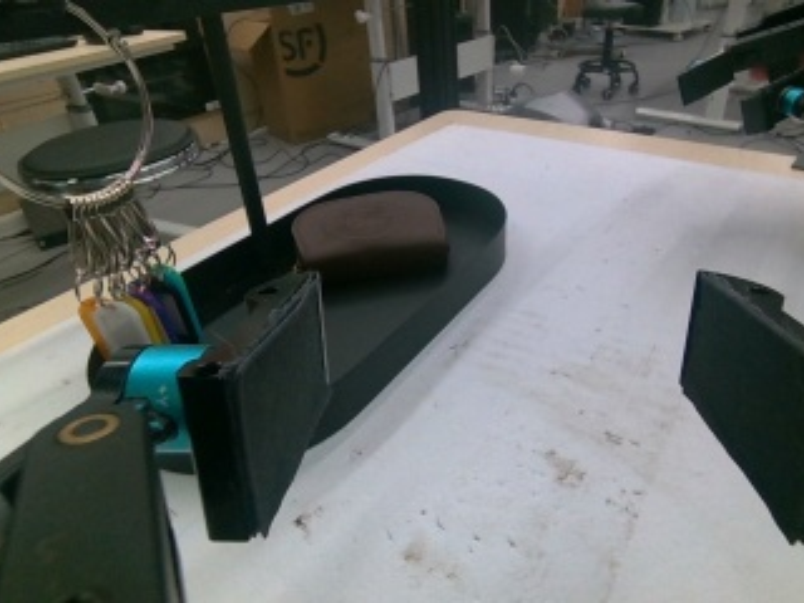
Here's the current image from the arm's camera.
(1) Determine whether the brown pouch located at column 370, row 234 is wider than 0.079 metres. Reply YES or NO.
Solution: YES
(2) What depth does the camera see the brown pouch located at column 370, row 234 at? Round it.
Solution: It's roughly 15 inches from the lens.
